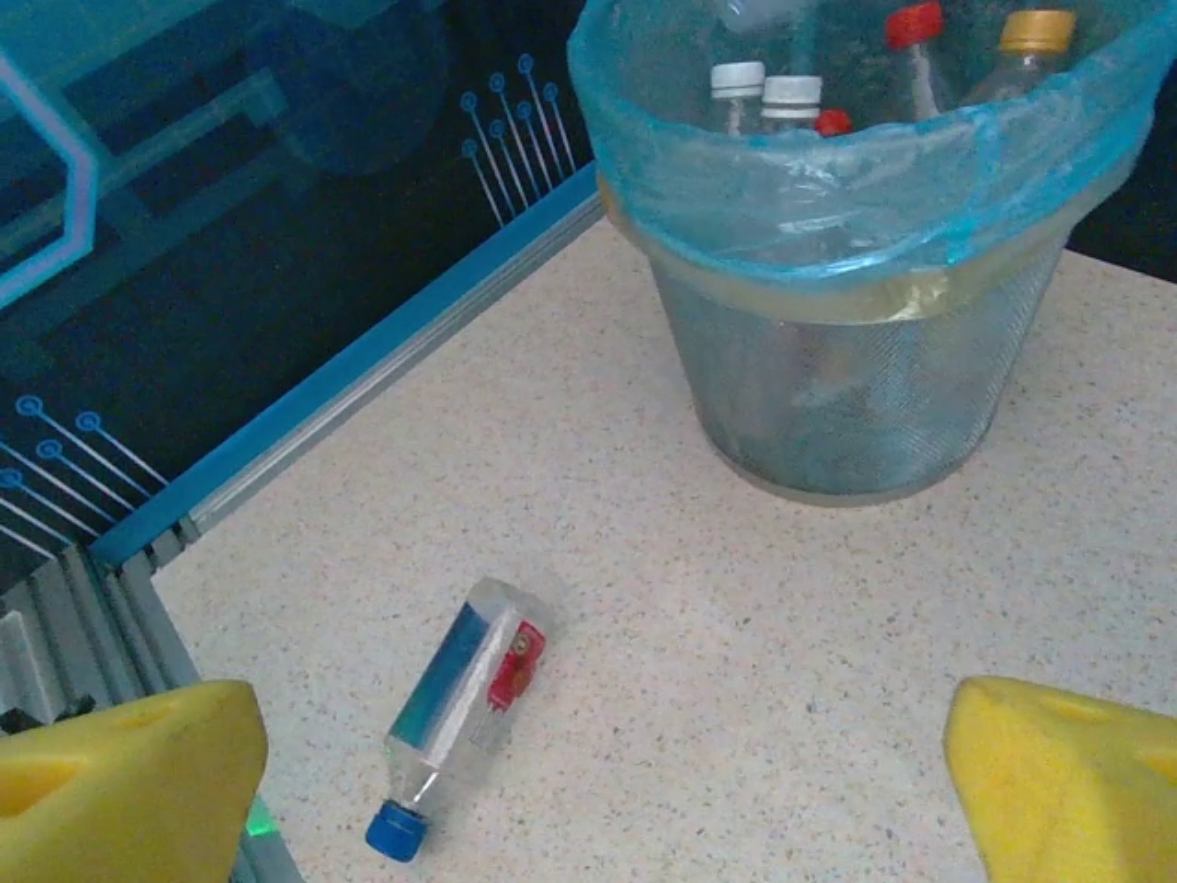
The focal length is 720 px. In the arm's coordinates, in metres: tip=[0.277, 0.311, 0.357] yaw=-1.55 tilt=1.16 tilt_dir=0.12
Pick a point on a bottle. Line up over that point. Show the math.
Bottle: at (444, 740)
Where the gripper would land: below the picture
Gap right in the picture: about -0.158 m
Gap up in the picture: about 0.097 m
Picture right, in the arm's axes = (cos(yaw), sin(yaw)) = (cos(-1.55), sin(-1.55)) = (0.021, -1.000)
Picture up, in the arm's axes = (-sin(yaw), cos(yaw)) = (1.000, 0.021)
Move = gap right * picture right + gap up * picture up = -0.158 * (0.021, -1.000) + 0.097 * (1.000, 0.021) = (0.094, 0.160) m
Goal = tip + move = (0.277, 0.311) + (0.094, 0.160) = (0.371, 0.471) m
Length of the move = sqrt(0.094^2 + 0.160^2) = 0.186 m
Lined up before the move (within 0.02 m)? 0.186 >= 0.02, so no
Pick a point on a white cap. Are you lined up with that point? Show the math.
White cap: at (791, 96)
Where the gripper would land: below the picture
Gap right in the picture: about 0.084 m
Gap up in the picture: about 0.355 m
Picture right, in the arm's axes = (cos(yaw), sin(yaw)) = (cos(-1.55), sin(-1.55)) = (0.021, -1.000)
Picture up, in the arm's axes = (-sin(yaw), cos(yaw)) = (1.000, 0.021)
Move = gap right * picture right + gap up * picture up = 0.084 * (0.021, -1.000) + 0.355 * (1.000, 0.021) = (0.357, -0.077) m
Goal = tip + move = (0.277, 0.311) + (0.357, -0.077) = (0.634, 0.234) m
Length of the move = sqrt(0.357^2 + (-0.077)^2) = 0.365 m
Lined up (within 0.02 m)? 0.365 >= 0.02, so no
